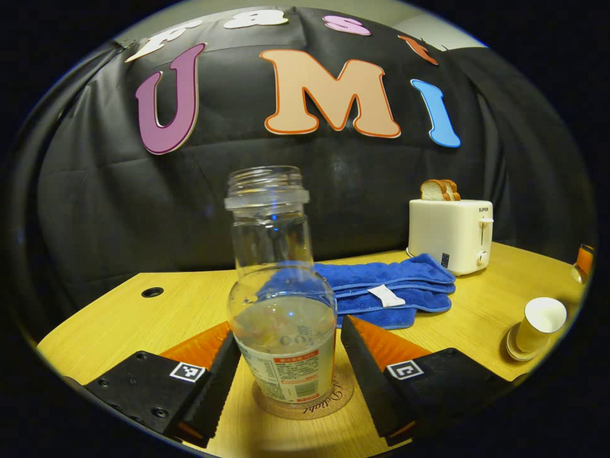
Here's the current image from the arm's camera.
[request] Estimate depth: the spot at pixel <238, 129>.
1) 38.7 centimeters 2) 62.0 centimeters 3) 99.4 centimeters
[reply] 1
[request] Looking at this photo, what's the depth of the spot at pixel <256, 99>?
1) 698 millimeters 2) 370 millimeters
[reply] 2
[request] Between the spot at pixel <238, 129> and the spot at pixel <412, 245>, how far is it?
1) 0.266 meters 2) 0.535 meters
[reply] 2
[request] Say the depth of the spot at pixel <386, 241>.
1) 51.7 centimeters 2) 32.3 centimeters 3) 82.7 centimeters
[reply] 1
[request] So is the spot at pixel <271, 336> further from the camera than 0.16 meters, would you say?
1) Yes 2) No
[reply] 2
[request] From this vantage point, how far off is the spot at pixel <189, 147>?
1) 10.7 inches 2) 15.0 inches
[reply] 2
